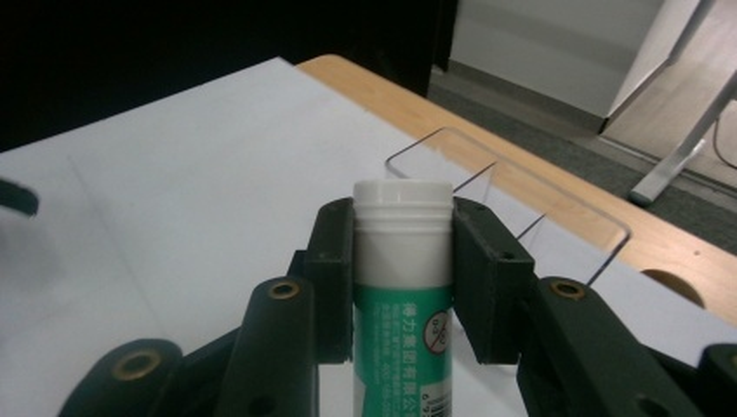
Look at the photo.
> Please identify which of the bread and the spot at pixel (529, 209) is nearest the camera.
No bread visible
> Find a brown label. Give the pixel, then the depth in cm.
Not visible
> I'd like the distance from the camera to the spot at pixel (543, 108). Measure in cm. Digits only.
161.5
